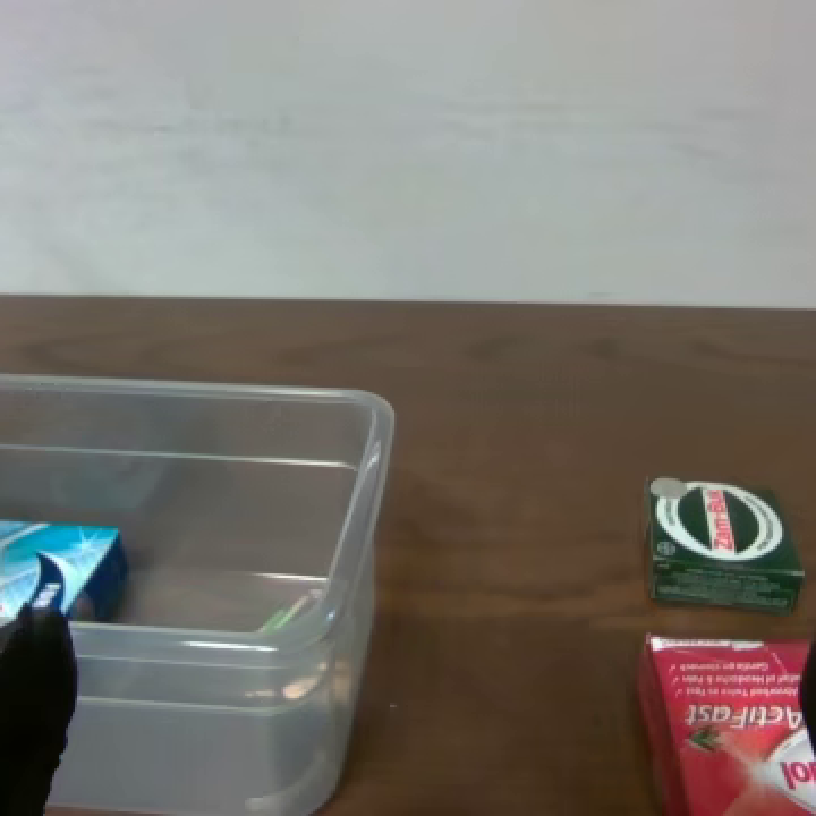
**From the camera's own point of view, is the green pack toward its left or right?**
Right

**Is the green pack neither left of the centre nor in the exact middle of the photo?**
Yes

